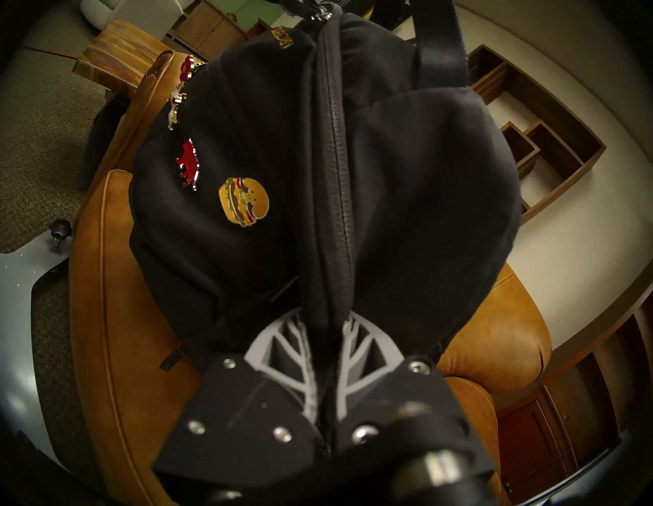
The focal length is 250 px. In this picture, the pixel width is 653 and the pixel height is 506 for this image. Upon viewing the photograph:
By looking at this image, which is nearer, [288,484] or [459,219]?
[288,484]

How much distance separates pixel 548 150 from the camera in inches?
50.71

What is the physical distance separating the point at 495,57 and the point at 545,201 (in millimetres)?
1070

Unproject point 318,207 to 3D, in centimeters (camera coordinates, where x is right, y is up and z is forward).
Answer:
(-0.2, 1.5, 9.4)

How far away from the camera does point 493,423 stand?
0.463m

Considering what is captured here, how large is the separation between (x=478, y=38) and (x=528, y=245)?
1797mm

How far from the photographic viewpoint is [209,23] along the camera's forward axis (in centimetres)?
258.3

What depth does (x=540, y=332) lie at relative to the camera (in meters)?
0.590

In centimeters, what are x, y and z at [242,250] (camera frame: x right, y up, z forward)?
(-4.1, -0.1, 12.5)

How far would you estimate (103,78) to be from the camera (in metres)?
0.468

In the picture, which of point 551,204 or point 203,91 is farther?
point 551,204

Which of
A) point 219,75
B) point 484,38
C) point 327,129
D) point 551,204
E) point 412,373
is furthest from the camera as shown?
point 484,38

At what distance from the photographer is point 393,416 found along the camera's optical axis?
56 millimetres

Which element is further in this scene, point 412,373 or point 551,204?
point 551,204

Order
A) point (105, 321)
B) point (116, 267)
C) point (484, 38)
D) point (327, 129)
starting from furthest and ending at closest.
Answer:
1. point (484, 38)
2. point (116, 267)
3. point (105, 321)
4. point (327, 129)

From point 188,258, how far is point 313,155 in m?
0.086

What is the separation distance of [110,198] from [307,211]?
1.253 feet

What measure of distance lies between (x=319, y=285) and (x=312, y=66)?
3.79 inches

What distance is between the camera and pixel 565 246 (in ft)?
4.184

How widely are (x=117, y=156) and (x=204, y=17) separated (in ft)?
11.926

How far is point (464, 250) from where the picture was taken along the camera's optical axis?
0.353 feet

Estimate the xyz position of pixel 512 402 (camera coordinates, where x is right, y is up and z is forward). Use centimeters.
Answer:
(92.0, -75.0, 100.2)

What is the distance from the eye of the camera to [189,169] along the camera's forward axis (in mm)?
126
